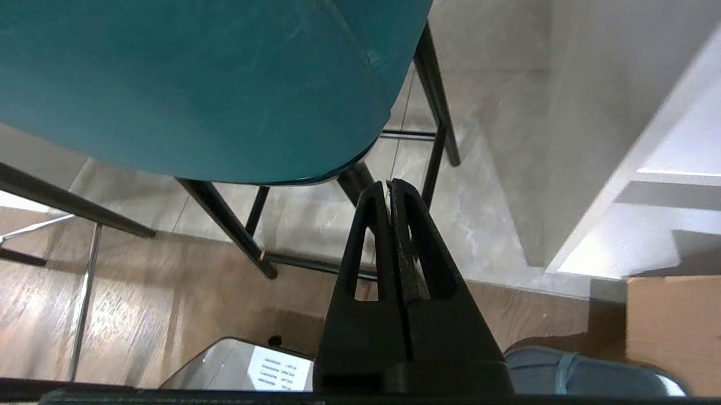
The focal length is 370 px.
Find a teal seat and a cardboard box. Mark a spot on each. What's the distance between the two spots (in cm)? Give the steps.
Teal seat: pixel (234, 91), depth ≈ 20.4 cm
Cardboard box: pixel (674, 302), depth ≈ 51.1 cm
Difference in the image plane ≈ 55.2 cm
Depth difference = 51.1 − 20.4 = 30.7 cm
Total distance = √(difference in the image plane² + depth difference²) = √(55.2² + 30.7²) = 63.2 cm
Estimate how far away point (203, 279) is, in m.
0.94
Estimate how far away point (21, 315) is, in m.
1.03
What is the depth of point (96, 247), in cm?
97.4
